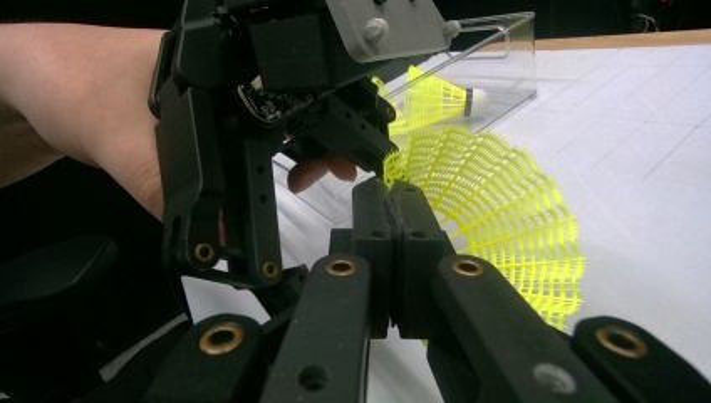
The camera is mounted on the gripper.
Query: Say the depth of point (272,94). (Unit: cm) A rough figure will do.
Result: Around 14 cm.
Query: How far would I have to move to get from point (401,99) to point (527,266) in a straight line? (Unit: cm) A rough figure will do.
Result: I'd say 17 cm.
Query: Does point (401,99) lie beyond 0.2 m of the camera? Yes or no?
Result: yes
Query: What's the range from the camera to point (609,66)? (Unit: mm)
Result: Approximately 361 mm.
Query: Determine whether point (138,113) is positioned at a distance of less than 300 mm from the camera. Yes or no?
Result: yes
